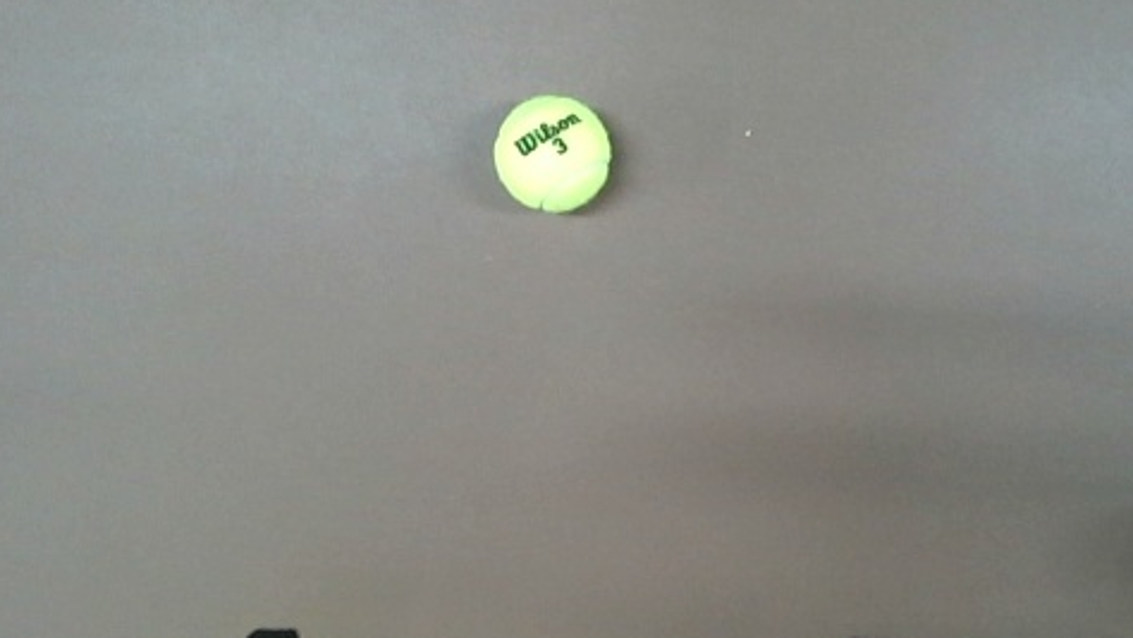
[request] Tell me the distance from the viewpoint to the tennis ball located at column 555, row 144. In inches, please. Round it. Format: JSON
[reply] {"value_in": 21}
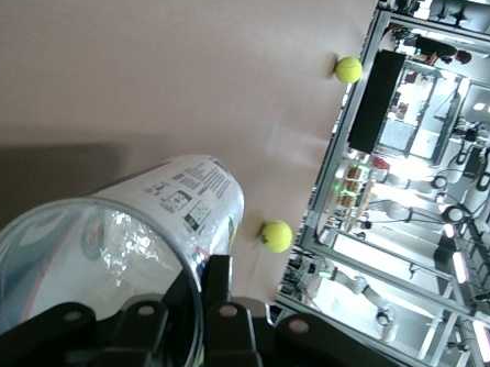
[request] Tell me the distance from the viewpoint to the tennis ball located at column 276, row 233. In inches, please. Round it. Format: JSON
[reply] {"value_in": 35}
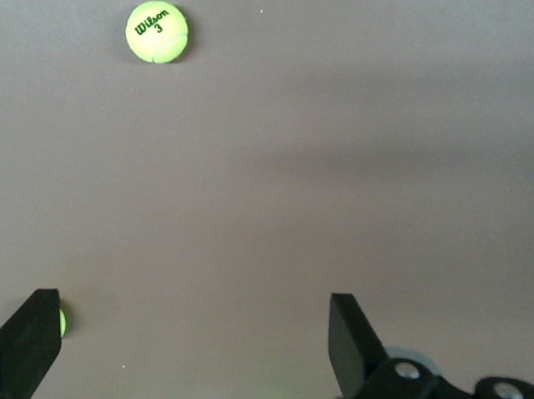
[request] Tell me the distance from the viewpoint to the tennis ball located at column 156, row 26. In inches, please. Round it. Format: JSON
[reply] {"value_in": 19}
